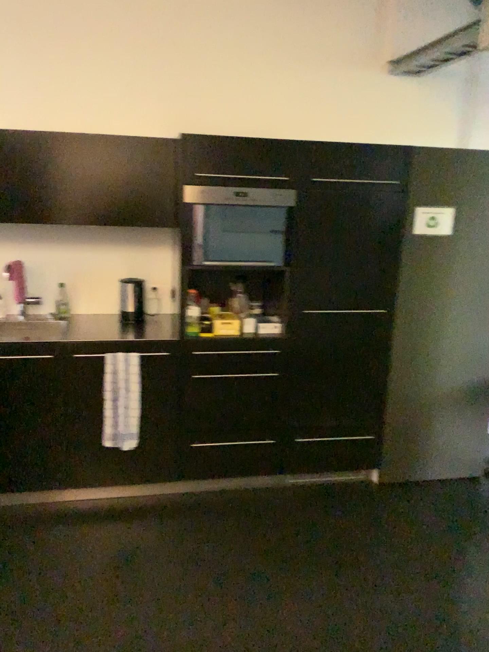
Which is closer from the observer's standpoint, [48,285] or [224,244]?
[224,244]

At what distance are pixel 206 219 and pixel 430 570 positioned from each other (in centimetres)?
192

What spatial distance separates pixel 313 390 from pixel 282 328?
391 mm

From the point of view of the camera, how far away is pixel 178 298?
8.95 ft

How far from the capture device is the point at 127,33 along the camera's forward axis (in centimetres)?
289

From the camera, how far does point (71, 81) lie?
2.89m

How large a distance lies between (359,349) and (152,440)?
1208 millimetres

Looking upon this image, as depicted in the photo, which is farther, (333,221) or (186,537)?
(333,221)

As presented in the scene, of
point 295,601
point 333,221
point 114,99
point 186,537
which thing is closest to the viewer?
point 295,601

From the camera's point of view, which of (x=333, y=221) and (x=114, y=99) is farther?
(x=114, y=99)

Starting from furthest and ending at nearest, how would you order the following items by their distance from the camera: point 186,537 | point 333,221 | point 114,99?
point 114,99
point 333,221
point 186,537

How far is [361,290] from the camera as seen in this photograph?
2.87 m

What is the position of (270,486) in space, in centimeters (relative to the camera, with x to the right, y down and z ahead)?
(15, 94, 302)

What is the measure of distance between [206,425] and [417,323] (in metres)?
1.29

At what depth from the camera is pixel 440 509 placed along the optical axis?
9.53 feet

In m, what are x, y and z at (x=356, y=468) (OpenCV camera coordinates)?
(0.65, 0.86, 3.11)

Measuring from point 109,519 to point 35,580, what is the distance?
1.64 ft

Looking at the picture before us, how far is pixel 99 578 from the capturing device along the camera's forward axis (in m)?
2.27

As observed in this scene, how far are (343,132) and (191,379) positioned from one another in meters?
1.75

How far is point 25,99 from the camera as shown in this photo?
2869 mm

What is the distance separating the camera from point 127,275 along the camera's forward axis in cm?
320

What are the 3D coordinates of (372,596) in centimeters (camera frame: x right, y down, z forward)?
(53, 115, 224)

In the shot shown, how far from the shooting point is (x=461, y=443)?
10.6 feet
